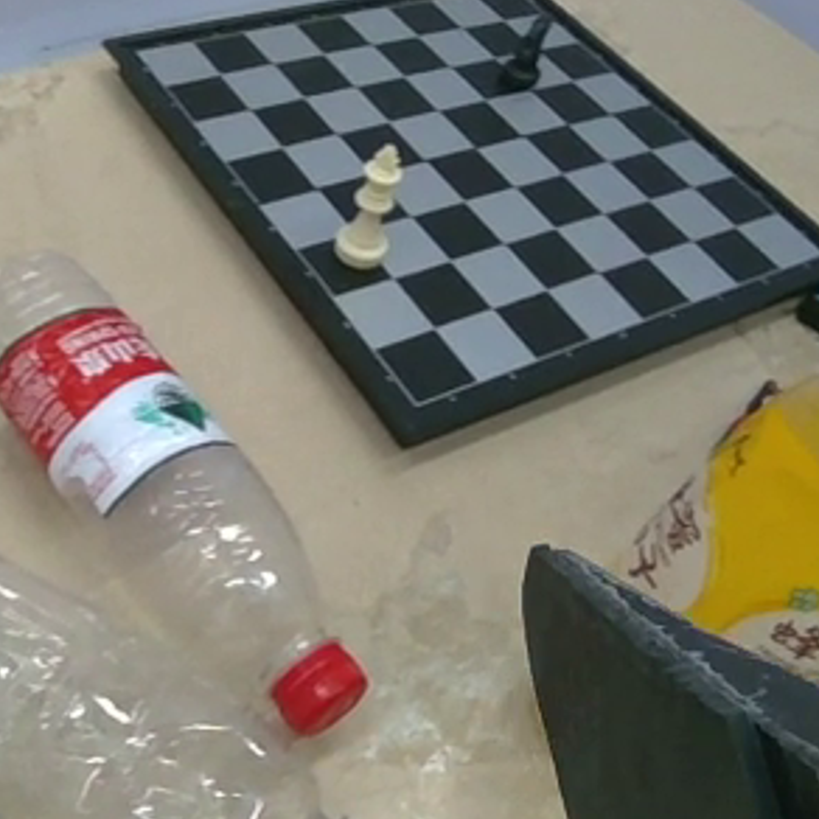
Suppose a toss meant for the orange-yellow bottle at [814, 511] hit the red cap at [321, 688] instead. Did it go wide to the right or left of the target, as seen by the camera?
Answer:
left
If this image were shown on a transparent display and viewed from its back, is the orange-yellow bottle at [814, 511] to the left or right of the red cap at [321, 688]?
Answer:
left
